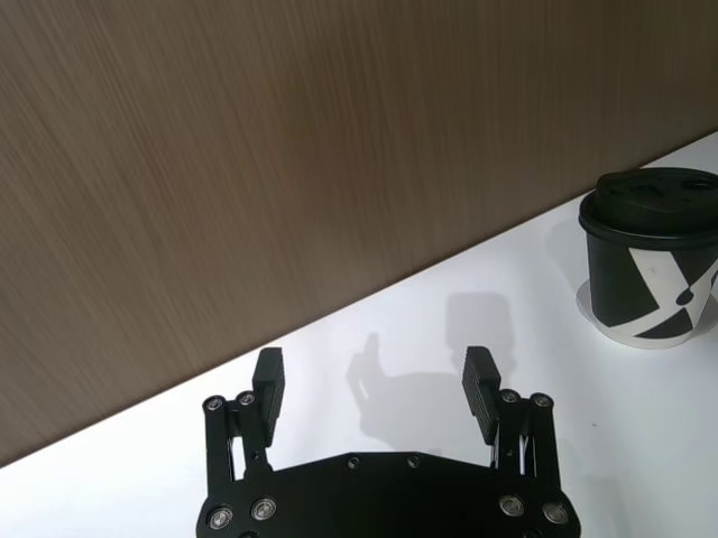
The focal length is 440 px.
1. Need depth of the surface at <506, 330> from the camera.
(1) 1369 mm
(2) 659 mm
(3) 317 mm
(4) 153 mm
(3) 317 mm
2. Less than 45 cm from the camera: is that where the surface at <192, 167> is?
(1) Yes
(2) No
(1) Yes
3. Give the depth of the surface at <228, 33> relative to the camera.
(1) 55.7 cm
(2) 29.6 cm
(2) 29.6 cm
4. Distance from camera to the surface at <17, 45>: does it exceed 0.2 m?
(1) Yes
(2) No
(1) Yes
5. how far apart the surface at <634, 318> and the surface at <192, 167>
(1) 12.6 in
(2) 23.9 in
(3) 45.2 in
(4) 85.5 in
(1) 12.6 in
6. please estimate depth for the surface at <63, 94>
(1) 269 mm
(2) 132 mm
(1) 269 mm
